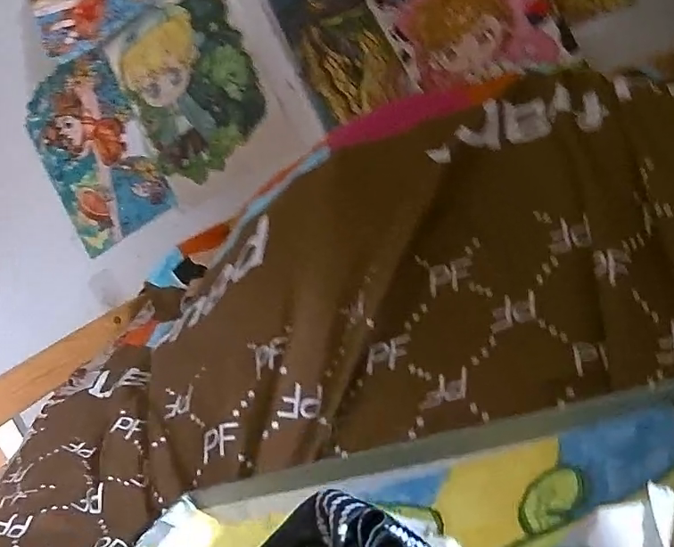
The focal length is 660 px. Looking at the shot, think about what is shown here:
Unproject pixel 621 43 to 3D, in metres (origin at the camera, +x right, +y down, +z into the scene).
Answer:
(0.412, -0.359, 0.878)

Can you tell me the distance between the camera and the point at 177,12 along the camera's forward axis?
1088 millimetres

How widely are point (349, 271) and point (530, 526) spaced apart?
0.280 metres

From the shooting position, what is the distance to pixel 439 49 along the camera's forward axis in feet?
3.161

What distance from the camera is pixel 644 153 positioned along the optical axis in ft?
1.451

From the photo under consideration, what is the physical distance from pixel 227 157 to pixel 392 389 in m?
0.771

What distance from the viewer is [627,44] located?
2.869 ft

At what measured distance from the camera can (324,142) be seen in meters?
0.712

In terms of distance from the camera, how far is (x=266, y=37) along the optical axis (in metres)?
1.051

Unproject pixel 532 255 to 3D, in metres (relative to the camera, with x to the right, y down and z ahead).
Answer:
(0.138, -0.016, 0.458)

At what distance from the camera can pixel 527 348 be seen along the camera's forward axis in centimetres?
40.6

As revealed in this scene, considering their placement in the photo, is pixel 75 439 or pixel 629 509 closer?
pixel 629 509

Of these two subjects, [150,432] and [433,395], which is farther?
[150,432]

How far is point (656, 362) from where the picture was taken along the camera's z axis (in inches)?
13.65

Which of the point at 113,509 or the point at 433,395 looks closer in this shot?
the point at 433,395

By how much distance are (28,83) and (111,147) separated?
263mm

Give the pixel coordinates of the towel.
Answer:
(356, 530)

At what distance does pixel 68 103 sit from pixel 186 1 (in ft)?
1.067
